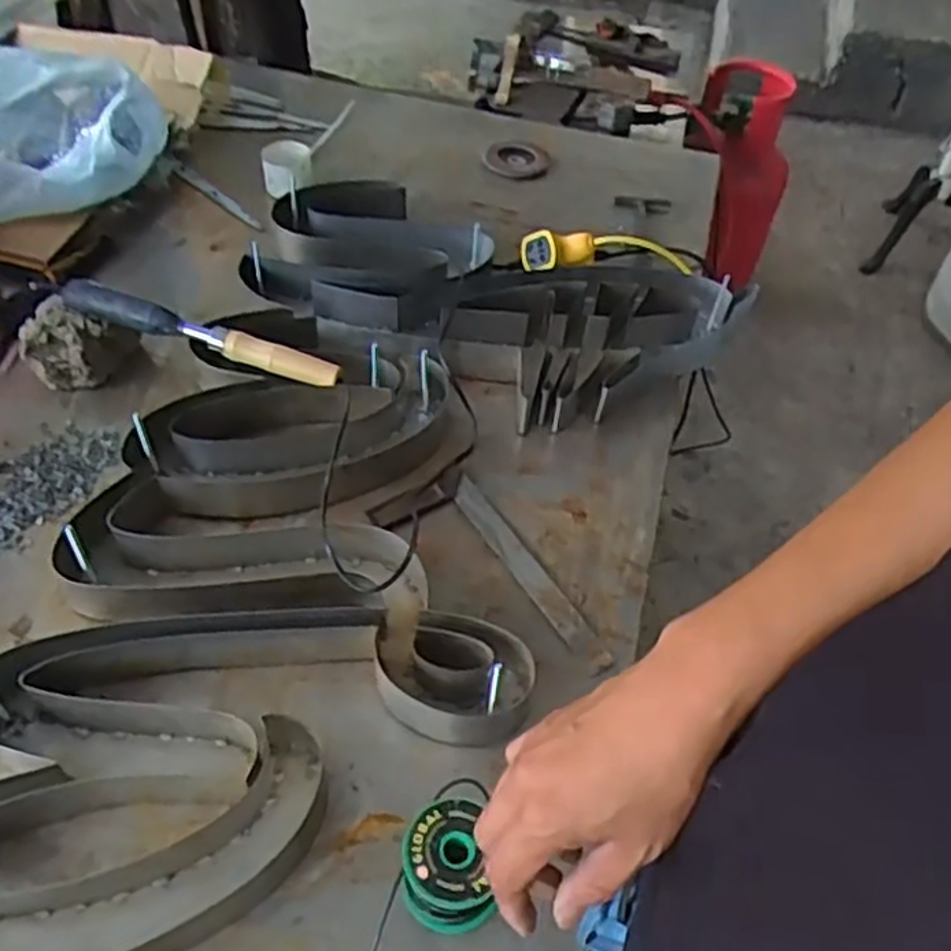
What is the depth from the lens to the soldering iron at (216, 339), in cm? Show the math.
Edge pixels: (59, 289), (339, 382)
Actual size parallel to the image plane ≈ 30.4 cm
Size in the image = √((339 − 59)² + (382 − 289)²) = 295 px
Focal length ≈ 870 px
Distance from the camera = focal length × actual size ÷ size in the image = 870 × 30.4 ÷ 295 = 89.7 cm
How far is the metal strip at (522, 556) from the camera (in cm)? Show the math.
Edge pixels: (458, 485), (588, 648)
Actual size parallel to the image plane ≈ 19.6 cm
Size in the image = √((588 − 458)² + (648 − 485)²) = 208 px
Distance from the camera = focal length × actual size ÷ size in the image = 870 × 19.6 ÷ 208 = 82.0 cm
